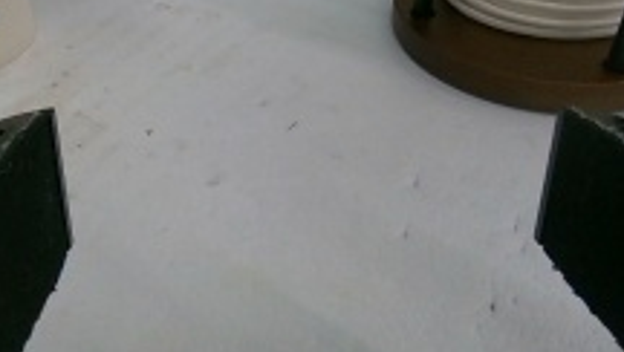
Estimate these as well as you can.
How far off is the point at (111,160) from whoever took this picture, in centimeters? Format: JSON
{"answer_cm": 18.4}
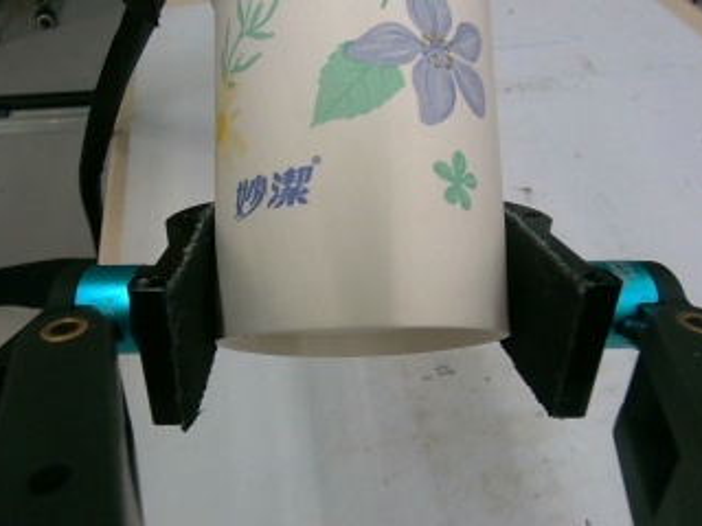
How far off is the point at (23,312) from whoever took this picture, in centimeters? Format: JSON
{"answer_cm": 38.5}
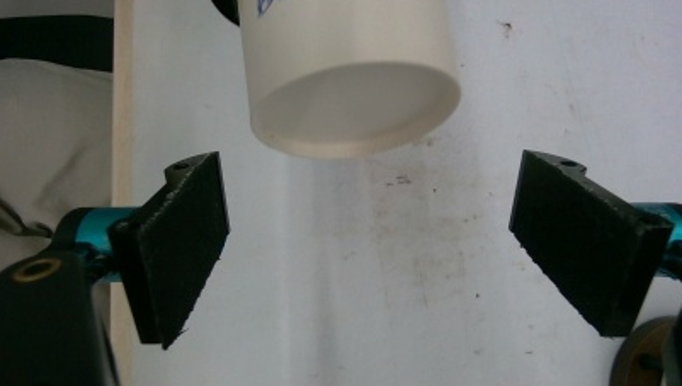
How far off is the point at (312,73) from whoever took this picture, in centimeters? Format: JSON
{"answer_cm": 7.9}
